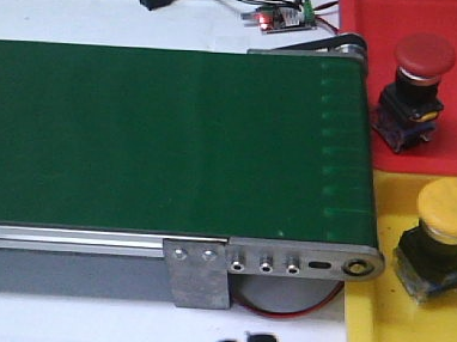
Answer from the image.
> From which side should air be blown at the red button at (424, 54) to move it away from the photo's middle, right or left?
Left.
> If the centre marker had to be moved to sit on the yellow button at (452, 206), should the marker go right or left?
Right.
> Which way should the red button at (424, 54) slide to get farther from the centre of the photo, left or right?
Right.
